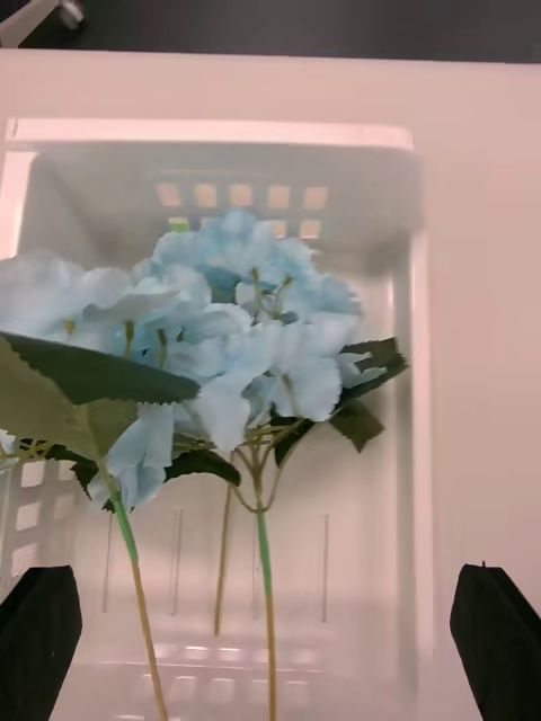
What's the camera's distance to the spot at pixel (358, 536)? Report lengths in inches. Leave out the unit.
12.9
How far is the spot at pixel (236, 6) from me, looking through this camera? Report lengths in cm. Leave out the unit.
122.0
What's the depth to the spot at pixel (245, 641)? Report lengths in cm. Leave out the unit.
31.0
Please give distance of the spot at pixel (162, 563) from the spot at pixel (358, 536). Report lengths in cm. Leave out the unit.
14.4
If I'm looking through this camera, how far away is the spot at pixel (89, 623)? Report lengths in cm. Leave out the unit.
30.9
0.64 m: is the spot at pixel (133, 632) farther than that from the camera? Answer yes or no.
No
